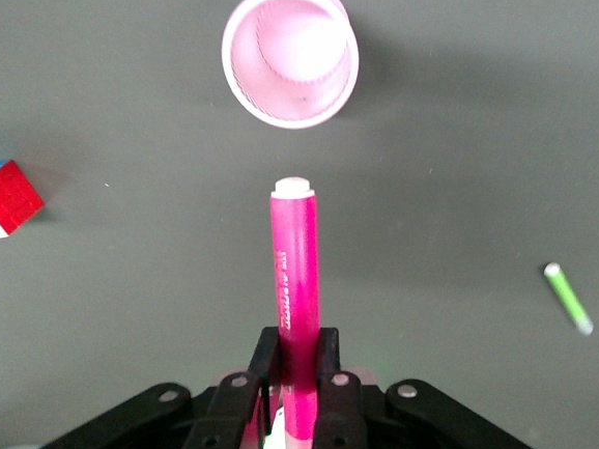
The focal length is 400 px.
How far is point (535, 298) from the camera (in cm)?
50.4
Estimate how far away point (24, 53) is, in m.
0.362
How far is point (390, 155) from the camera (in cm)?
40.4
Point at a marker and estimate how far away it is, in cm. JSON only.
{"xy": [292, 199], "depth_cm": 13.4}
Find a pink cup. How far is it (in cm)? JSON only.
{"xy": [289, 47], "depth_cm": 34.7}
